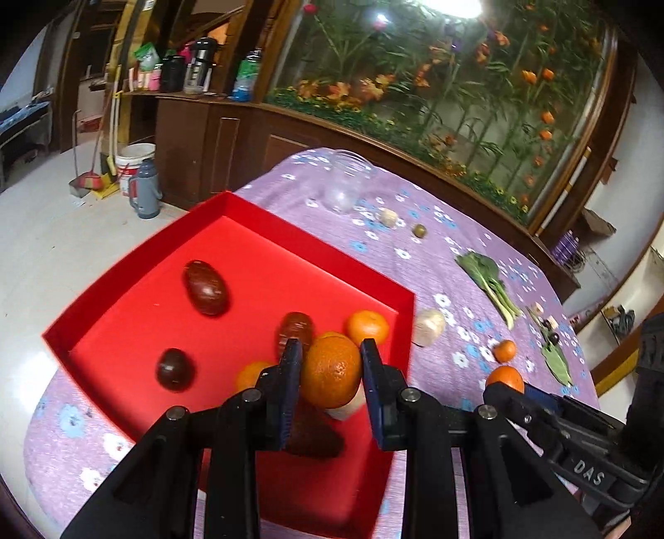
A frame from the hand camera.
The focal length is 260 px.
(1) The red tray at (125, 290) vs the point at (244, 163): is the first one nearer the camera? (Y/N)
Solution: Y.
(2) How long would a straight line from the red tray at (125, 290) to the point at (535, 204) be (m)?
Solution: Approximately 1.816 metres.
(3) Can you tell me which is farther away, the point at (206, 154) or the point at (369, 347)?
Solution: It would be the point at (206, 154).
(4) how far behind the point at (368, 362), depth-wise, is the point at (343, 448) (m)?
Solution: The point at (343, 448) is 0.050 metres farther back.
